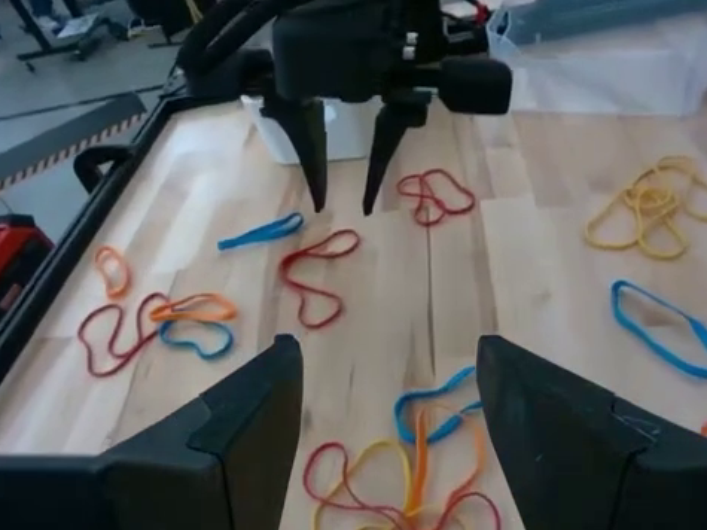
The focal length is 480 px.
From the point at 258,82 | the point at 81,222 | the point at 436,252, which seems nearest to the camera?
the point at 258,82

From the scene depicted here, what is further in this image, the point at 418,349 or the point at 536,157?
the point at 536,157

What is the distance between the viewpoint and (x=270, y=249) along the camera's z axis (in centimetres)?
43.5

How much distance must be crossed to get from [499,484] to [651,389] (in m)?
0.10

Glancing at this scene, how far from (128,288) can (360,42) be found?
333 mm

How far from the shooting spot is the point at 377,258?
39.7 cm

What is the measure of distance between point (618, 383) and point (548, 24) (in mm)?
452

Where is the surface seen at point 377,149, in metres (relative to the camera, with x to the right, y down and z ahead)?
(0.014, -0.071, 0.298)

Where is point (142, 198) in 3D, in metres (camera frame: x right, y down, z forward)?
(-0.243, -0.076, 0.550)

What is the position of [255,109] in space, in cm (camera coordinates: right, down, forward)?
(-9.7, -15.2, 47.3)

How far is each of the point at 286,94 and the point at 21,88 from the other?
445.7 cm

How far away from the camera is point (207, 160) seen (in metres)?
0.58

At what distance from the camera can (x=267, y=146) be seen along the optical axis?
0.52 meters

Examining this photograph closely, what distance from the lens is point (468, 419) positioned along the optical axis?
0.29 m

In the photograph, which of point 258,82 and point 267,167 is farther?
point 267,167

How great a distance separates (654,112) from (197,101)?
55.5cm

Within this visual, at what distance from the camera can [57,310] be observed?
1.466ft

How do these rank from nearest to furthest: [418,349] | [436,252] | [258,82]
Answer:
[258,82] → [418,349] → [436,252]

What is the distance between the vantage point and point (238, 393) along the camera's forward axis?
0.247ft

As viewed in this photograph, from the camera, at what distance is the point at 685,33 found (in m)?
0.52

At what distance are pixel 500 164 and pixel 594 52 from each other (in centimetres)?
21.8

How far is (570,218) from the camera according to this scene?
37.7 centimetres

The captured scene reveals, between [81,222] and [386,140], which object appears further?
[81,222]
